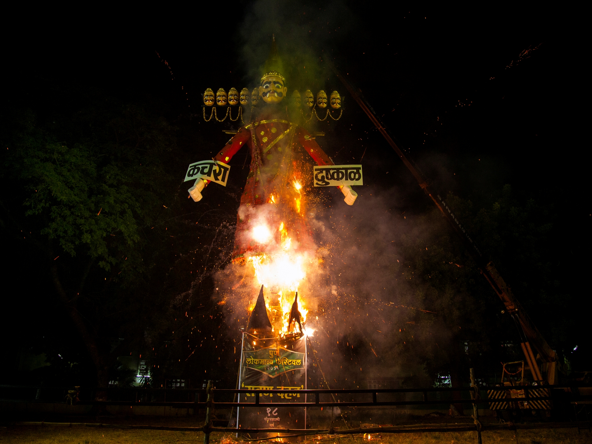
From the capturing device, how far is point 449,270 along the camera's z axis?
16203 millimetres

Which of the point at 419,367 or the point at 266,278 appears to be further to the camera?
the point at 419,367

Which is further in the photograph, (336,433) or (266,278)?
(266,278)

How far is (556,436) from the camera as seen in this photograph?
28.4 feet

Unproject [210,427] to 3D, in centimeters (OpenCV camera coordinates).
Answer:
(-132, 319, 610)

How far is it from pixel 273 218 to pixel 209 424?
491 centimetres

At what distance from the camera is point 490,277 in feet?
35.6

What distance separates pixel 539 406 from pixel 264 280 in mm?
8165

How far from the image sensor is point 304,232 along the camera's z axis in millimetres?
10050

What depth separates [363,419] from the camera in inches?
565

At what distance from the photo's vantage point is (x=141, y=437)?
891cm

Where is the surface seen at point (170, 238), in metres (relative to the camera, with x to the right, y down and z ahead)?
(-5.39, 0.72, 16.84)

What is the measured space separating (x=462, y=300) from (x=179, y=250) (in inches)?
466

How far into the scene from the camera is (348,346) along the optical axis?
755 inches

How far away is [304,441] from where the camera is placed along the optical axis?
8.38 metres

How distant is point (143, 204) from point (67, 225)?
2822mm

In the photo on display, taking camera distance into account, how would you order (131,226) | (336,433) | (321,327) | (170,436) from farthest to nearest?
(321,327) → (131,226) → (170,436) → (336,433)

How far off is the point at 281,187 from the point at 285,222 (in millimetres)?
911

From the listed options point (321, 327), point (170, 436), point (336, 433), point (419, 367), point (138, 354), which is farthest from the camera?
point (138, 354)

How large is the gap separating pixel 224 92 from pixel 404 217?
10.7 meters

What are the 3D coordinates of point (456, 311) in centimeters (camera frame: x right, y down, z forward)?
(621, 347, 1555)

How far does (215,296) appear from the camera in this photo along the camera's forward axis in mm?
16776

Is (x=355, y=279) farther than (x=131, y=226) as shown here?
Yes
